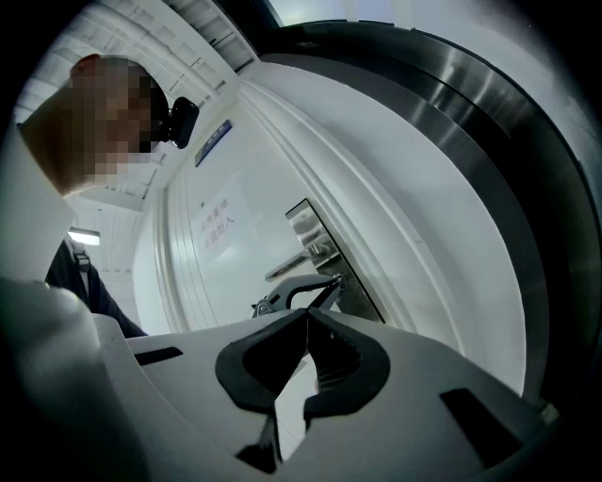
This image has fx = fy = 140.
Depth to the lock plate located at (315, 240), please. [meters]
approximately 0.310 meters
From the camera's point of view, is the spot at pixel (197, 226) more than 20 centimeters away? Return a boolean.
true
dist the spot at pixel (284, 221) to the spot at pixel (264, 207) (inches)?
approximately 3.3 inches
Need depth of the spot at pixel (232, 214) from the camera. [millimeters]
approximately 432 millimeters
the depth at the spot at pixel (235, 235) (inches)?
approximately 16.3 inches
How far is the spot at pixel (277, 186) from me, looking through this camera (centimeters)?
approximately 37.4 centimeters
